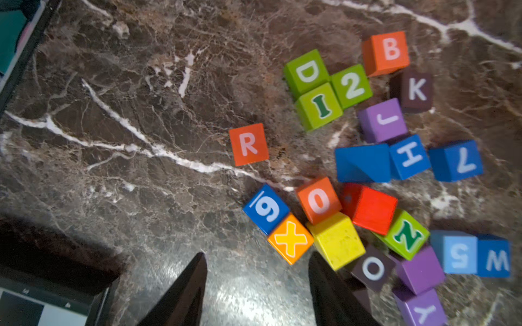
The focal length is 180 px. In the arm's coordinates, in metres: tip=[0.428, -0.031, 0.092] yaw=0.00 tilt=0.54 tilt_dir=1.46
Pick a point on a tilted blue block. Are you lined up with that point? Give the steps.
Tilted blue block: pixel (363, 163)
Spot straight below the gripper: (251, 222)
Gap right in the image ≈ 0.094 m
Gap up in the image ≈ 0.049 m
Image right, in the arm's axes = (cos(yaw), sin(yaw)) = (cos(0.00), sin(0.00)) = (1.000, 0.000)
Image up, in the arm's axes = (-sin(yaw), cos(yaw)) = (0.000, 1.000)
Move = gap right × image right + gap up × image up = 0.094 × (1.000, 0.000) + 0.049 × (0.000, 1.000) = (0.094, 0.049) m
New position = tip + move = (0.428, -0.031) + (0.094, 0.049) = (0.522, 0.018) m
Length of the move = √(0.094² + 0.049²) = 0.106 m
Lined up (within 0.02 m)? 0.106 ≥ 0.02, so no
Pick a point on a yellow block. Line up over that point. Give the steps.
Yellow block: pixel (336, 240)
Spot straight below the gripper: (251, 222)
Gap right in the image ≈ 0.064 m
Gap up in the image ≈ -0.006 m
Image right, in the arm's axes = (cos(yaw), sin(yaw)) = (cos(0.00), sin(0.00)) = (1.000, 0.000)
Image up, in the arm's axes = (-sin(yaw), cos(yaw)) = (0.000, 1.000)
Move = gap right × image right + gap up × image up = 0.064 × (1.000, 0.000) + (-0.006) × (0.000, 1.000) = (0.064, -0.006) m
New position = tip + move = (0.428, -0.031) + (0.064, -0.006) = (0.492, -0.037) m
Length of the move = √(0.064² + (-0.006)²) = 0.064 m
Lined up before the move (within 0.02 m)? 0.064 ≥ 0.02, so no
